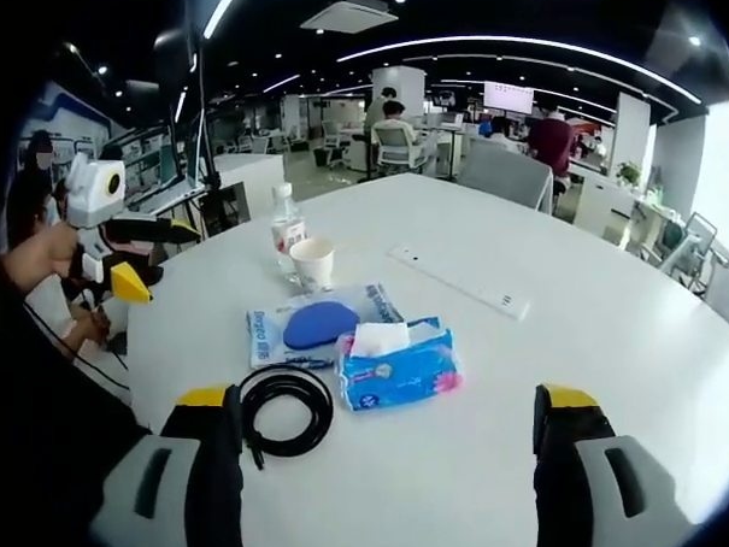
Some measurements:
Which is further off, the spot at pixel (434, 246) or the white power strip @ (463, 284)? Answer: The farther one is the spot at pixel (434, 246).
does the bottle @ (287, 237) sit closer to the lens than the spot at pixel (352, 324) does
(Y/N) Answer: N
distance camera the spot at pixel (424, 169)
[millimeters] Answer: Approximately 3321 mm.
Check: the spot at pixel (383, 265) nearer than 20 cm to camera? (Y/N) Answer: N
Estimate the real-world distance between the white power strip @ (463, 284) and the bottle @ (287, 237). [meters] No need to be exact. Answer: Approximately 0.32 m.
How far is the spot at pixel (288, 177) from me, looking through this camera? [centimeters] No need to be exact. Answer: 417 cm or so.
